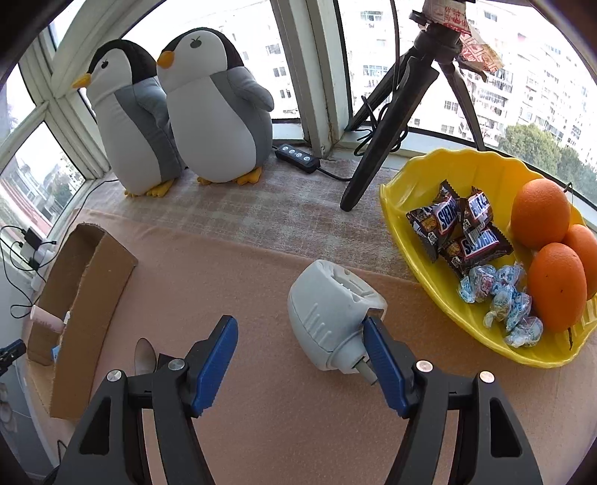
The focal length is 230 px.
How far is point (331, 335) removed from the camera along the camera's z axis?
11.5 centimetres

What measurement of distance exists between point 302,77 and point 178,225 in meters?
0.232

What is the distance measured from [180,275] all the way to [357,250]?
0.181 metres

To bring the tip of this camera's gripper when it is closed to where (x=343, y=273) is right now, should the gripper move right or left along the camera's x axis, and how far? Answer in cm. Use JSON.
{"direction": "right", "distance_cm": 2.4}

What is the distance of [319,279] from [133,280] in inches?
9.58

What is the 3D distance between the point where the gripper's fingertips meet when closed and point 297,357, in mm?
48

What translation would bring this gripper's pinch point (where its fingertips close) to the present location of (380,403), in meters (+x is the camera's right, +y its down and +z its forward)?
(0.055, 0.064, 0.002)

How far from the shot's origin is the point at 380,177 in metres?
0.242

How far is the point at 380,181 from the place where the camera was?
0.782 ft

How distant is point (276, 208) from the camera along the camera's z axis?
0.243m

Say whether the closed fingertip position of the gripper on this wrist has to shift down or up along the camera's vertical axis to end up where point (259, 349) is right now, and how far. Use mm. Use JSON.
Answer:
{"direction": "down", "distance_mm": 33}

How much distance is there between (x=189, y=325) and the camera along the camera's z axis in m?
0.190

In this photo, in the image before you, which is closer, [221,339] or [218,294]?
[221,339]

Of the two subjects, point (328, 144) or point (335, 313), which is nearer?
point (335, 313)

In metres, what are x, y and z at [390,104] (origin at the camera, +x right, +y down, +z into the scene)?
(0.072, -0.122, 0.142)

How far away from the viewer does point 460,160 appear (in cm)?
17.2

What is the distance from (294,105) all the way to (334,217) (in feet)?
0.643

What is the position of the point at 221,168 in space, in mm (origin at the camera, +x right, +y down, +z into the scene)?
(-96, -112, 256)

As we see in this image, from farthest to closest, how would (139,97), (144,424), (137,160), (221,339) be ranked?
1. (137,160)
2. (139,97)
3. (144,424)
4. (221,339)

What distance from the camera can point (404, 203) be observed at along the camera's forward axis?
163 millimetres

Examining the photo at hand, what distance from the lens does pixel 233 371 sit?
0.531 ft

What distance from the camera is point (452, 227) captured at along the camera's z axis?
15.7cm

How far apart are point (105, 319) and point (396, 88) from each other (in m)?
0.384

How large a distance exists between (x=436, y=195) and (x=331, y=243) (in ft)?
0.366

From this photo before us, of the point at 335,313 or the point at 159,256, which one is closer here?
the point at 335,313

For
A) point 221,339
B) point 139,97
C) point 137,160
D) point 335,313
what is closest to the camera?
point 221,339

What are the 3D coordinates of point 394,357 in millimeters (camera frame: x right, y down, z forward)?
(37, 38, 78)
